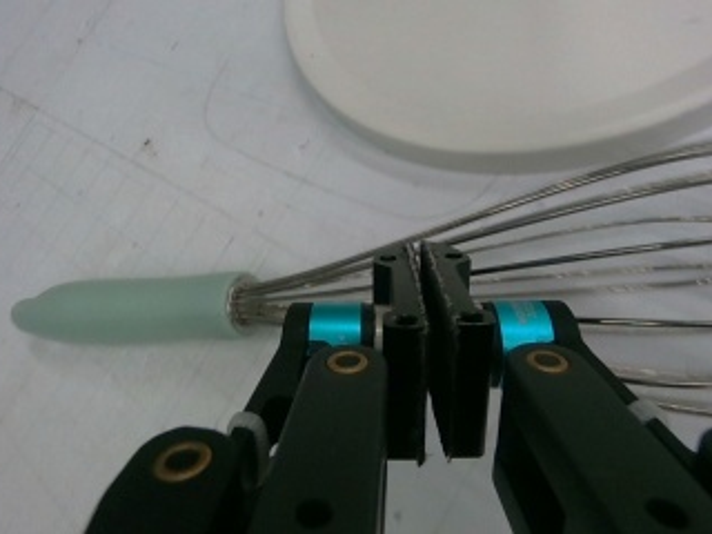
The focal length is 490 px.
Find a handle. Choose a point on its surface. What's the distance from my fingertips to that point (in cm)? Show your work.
Where the fingertips would meet: pixel (405, 294), depth ~ 11.2 cm
Handle: pixel (130, 308), depth ~ 17.8 cm
Ahead = object depth - fingertip depth = 17.8 - 11.2 = 6.6 cm
Right of the fingertips ~ -9.6 cm
Down from the fingertips ~ 0.9 cm
Distance = sqrt(ahead**2 + right**2 + down**2) = sqrt(6.6**2 + (-9.6)**2 + 0.9**2) = 11.7 cm
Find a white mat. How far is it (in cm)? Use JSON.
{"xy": [63, 134], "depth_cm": 26.0}
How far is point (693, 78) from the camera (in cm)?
12.7
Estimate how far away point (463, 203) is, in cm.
15.4
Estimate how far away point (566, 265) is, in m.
0.136
